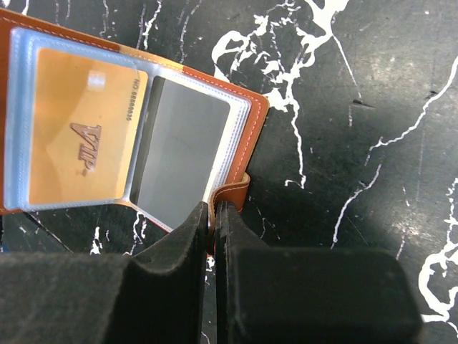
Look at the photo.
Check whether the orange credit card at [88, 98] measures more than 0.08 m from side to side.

nope

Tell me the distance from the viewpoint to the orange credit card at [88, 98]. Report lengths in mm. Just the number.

139

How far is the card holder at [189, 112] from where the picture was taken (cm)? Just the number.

15.5

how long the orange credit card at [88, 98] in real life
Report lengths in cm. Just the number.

7.8

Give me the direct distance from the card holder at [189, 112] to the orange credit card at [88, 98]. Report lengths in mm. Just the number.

51

